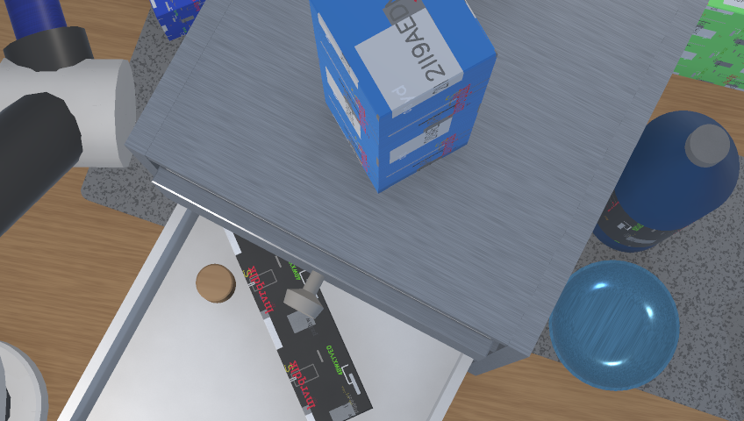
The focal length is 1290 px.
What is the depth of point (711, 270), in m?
1.263
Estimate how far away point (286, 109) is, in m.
0.836
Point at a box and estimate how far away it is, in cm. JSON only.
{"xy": [402, 79], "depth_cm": 61.8}
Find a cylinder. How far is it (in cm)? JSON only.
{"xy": [216, 283], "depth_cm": 96.6}
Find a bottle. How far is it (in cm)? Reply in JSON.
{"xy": [669, 181], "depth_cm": 101.1}
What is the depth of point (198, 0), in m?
1.224
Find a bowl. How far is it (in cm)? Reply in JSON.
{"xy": [614, 325], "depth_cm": 125.1}
